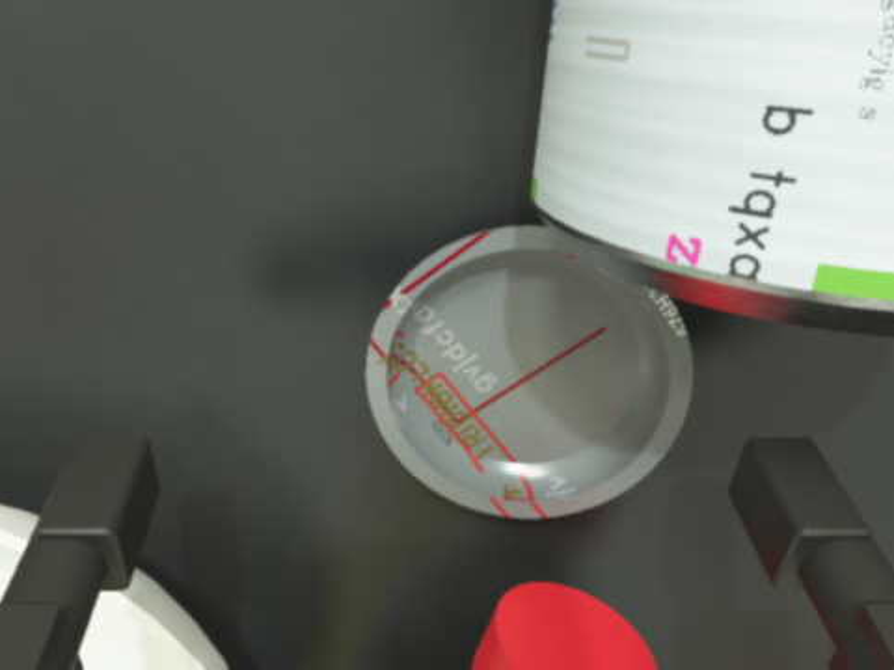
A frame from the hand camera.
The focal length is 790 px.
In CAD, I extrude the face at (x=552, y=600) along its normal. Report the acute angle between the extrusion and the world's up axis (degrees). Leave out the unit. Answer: 90
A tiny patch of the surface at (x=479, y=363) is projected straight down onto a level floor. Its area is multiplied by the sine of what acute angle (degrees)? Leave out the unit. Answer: 90
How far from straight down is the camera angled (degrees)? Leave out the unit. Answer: 23
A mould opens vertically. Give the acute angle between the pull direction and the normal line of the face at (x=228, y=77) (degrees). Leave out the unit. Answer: 0
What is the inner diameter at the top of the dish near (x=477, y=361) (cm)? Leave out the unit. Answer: 5
